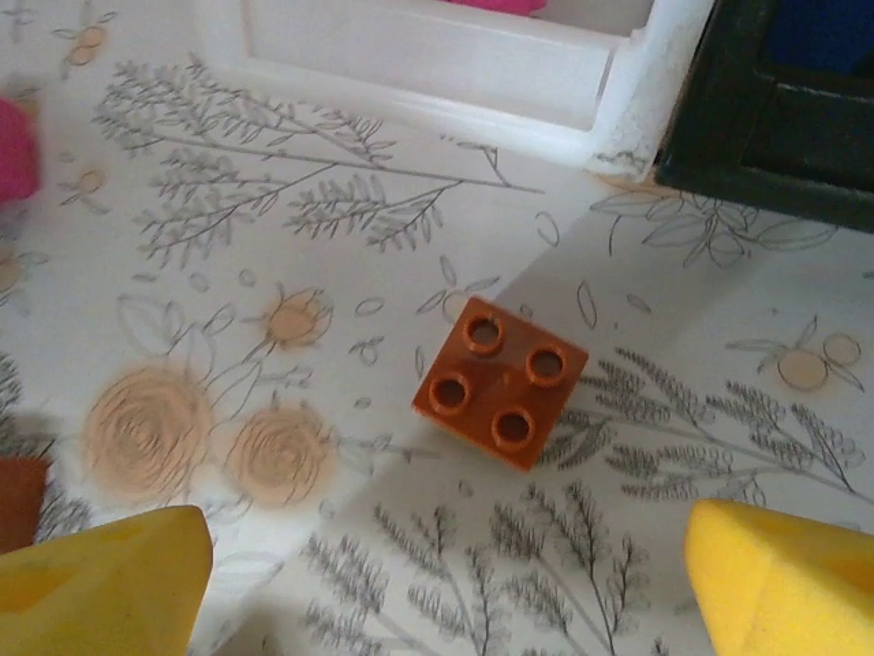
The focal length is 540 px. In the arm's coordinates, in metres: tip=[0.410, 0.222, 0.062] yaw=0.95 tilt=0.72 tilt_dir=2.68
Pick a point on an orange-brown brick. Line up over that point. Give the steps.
Orange-brown brick: pixel (499, 383)
Going straight down, the gripper lands at: (470, 513)
Gap right in the image ≈ 0.009 m
Gap up in the image ≈ 0.030 m
Image right, in the arm's axes = (cos(yaw), sin(yaw)) = (cos(0.95), sin(0.95)) = (0.582, 0.813)
Image up, in the arm's axes = (-sin(yaw), cos(yaw)) = (-0.813, 0.582)
Move = gap right × image right + gap up × image up = 0.009 × (0.582, 0.813) + 0.030 × (-0.813, 0.582) = (-0.019, 0.025) m
Target = tip + move = (0.410, 0.222) + (-0.019, 0.025) = (0.391, 0.247) m
Length of the move = √((-0.019)² + 0.025²) = 0.031 m
Lined up to begin with (within 0.02 m)? 0.031 ≥ 0.02, so no
